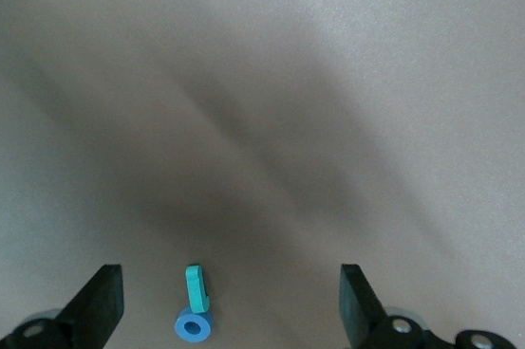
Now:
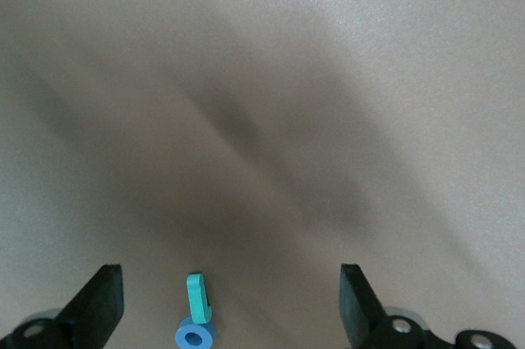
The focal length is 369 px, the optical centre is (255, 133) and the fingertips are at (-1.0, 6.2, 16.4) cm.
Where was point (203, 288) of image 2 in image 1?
[201, 279]
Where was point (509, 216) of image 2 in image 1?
[487, 207]
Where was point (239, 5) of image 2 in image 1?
[233, 12]
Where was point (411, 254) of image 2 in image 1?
[397, 244]
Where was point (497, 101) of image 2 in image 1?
[474, 99]
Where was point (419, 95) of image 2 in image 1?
[401, 95]
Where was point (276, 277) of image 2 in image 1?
[272, 268]
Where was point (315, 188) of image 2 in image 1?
[306, 182]
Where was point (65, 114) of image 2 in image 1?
[70, 112]
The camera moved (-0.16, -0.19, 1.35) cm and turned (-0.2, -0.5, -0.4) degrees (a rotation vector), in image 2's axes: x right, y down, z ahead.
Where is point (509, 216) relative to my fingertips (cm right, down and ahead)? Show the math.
In image 1: (487, 207)
Lens distortion: small
Corrected for the turn = (487, 207) rotated by (0.2, 0.5, 0.4) degrees = (491, 208)
Shift in x = 491 - 509 = -18 px
Pixels from centre = 491 - 255 = 236 px
Depth = (focal length × move right - pixels from centre × move ahead) / shift = (369 × (-0.16) - 236 × 1.35) / (-18) = (-59.04 - 318.6) / (-18) = -377.64 / (-18) = 21.0 cm
Right of the camera ≈ 14.6 cm
Down from the camera ≈ 4.8 cm
Offset = (right, down, depth) - fingertips = (14.6, 4.8, 21.0) - (-1.0, 6.2, 16.4) = (15.6, -1.4, 4.6) cm
Would the fingertips close on that exact spot? no
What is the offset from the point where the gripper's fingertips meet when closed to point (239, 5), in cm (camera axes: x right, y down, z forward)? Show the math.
In image 1: (233, 12)
Lens distortion: small
Corrected for the turn = (233, 12) rotated by (0.2, 0.5, 0.4) degrees = (237, 10)
Shift in y = 10 - 5 = 5 px, too small to triangulate
Estimated depth ≈ 18.0 cm
Right of the camera = (x - centre x) × depth / focal length = (239 - 255) × 18.0 / 369 = -0.8 cm
Down from the camera = (y - centre y) × depth / focal length = (5 - 133) × 18.0 / 369 = -6.2 cm
Offset = (right, down, depth) - fingertips = (-0.8, -6.2, 18.0) - (-1.0, 6.2, 16.4) = (0.2, -12.4, 1.6) cm
Would the fingertips close on that exact spot? no
